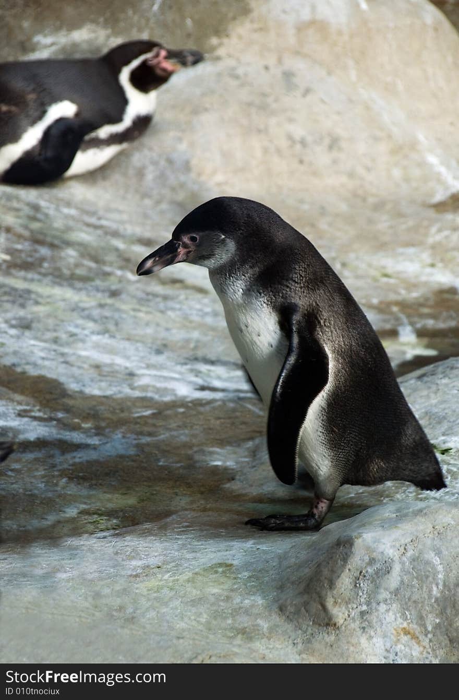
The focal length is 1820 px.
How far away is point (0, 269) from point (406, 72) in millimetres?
7044

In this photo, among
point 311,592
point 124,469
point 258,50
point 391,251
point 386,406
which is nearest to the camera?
point 311,592

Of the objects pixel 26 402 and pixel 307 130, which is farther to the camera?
pixel 307 130

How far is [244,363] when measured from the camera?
6148 millimetres

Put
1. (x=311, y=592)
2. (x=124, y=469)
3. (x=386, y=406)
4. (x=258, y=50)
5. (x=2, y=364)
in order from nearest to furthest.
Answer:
(x=311, y=592), (x=386, y=406), (x=124, y=469), (x=2, y=364), (x=258, y=50)

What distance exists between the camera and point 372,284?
1181 cm

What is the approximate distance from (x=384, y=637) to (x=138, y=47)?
35.6 ft

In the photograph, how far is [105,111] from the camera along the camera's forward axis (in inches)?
543

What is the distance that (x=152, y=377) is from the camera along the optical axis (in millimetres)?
8883

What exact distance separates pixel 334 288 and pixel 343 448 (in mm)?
518

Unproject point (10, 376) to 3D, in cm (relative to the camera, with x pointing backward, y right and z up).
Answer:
(-838, -101, -12)

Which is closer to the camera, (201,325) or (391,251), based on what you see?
(201,325)

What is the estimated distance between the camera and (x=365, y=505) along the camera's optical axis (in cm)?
612

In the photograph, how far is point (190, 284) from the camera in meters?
11.3

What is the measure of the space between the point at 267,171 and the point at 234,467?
7670 millimetres

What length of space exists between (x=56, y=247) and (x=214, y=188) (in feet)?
9.33

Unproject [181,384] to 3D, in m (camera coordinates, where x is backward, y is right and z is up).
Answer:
(-8.78, -0.23, -0.17)

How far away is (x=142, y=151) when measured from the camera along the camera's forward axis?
14297mm

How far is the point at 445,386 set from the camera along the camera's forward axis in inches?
285

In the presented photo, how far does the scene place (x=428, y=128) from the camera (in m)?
16.2

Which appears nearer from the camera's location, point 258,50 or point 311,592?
point 311,592

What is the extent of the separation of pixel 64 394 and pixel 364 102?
321 inches

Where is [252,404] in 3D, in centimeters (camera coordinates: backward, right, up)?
(-854, 11, -26)
